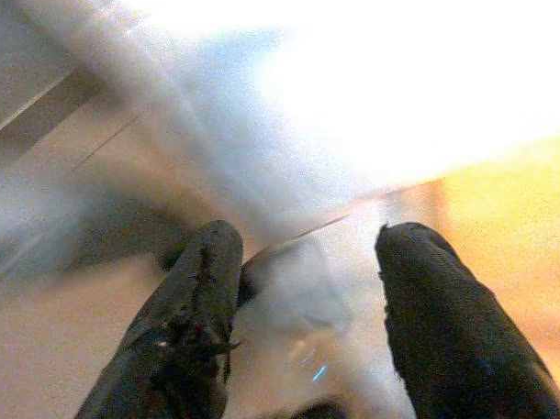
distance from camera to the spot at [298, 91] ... 20 cm
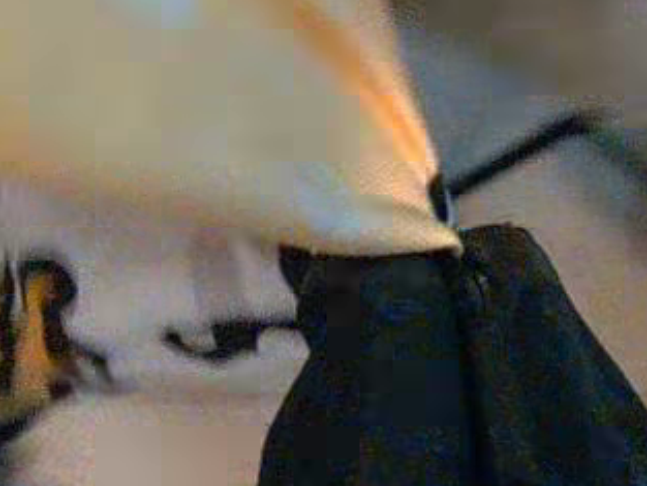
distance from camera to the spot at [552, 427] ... 6 cm
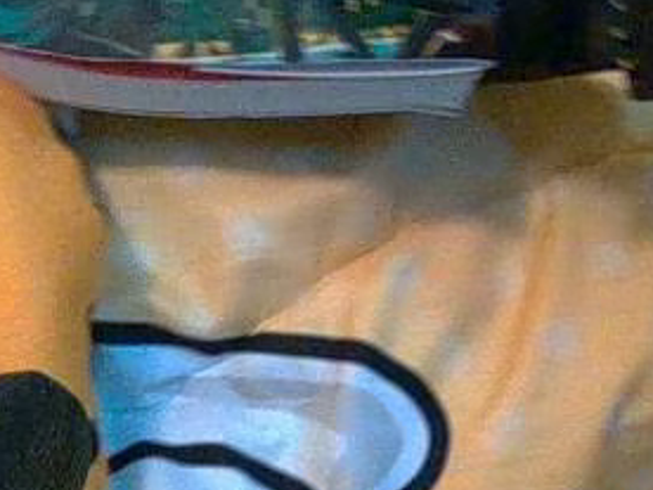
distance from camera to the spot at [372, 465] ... 24 cm
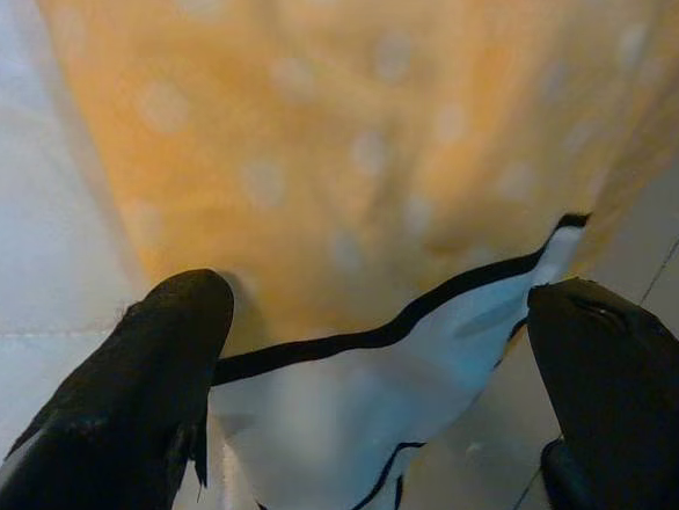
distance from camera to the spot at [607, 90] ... 13 cm
